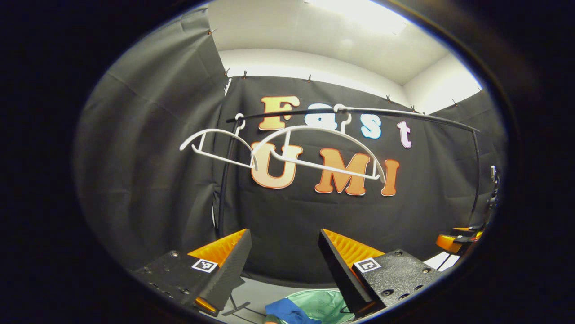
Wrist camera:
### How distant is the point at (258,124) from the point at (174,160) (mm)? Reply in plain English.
The point at (174,160) and the point at (258,124) are 563 mm apart.

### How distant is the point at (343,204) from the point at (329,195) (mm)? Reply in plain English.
The point at (329,195) and the point at (343,204) are 128 mm apart.

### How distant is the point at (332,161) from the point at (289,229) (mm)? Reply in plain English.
The point at (289,229) and the point at (332,161) are 549 mm apart.

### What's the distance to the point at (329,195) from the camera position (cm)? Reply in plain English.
The range from the camera to the point at (329,195) is 83.6 cm.

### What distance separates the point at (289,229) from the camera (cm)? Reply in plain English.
The depth of the point at (289,229) is 82.1 cm.

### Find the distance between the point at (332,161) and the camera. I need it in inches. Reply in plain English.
The point at (332,161) appears at a camera distance of 33.4 in.

